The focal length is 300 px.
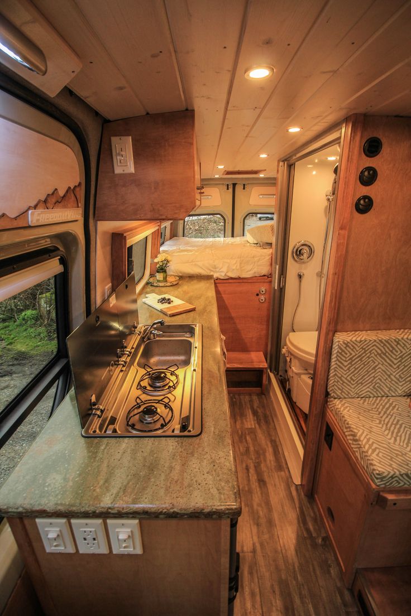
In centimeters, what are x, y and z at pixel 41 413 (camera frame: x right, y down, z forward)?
(-78, 50, 141)

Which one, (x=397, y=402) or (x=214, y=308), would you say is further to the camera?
(x=214, y=308)

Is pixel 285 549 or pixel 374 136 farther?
pixel 285 549

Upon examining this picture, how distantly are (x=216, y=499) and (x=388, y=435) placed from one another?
1.05m

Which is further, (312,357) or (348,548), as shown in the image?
(312,357)

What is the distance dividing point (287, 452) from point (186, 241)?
2.90 meters

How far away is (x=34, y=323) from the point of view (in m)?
1.26

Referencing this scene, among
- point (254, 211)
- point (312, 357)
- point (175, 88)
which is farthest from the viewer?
point (254, 211)

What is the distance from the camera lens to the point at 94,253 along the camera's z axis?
4.84 feet

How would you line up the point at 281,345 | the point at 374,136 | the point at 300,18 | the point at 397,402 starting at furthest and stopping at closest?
the point at 281,345 > the point at 397,402 > the point at 374,136 > the point at 300,18

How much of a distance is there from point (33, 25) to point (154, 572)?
61.5 inches

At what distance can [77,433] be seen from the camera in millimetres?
1193

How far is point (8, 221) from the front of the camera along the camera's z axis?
0.79 meters

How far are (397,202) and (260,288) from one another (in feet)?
6.12

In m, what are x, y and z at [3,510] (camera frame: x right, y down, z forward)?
(-0.61, 0.61, 0.90)

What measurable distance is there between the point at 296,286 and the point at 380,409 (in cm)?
163

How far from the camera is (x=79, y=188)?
1.21 metres

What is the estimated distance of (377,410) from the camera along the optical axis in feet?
5.45

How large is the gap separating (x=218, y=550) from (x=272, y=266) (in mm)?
2634

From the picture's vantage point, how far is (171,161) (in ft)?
4.41

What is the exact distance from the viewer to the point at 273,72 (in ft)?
3.05

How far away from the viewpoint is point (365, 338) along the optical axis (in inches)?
66.0

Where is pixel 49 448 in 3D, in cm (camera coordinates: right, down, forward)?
(-59, 53, 112)
